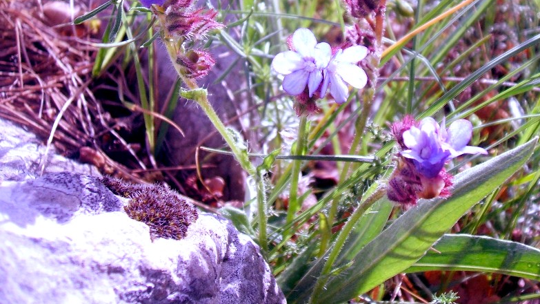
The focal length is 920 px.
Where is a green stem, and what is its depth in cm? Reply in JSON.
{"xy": [225, 135], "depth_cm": 22.3}
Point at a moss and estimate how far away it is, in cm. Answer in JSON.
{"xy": [155, 208], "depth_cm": 21.1}
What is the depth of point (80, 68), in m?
0.295
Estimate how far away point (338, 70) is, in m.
0.214
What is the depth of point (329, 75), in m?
0.215
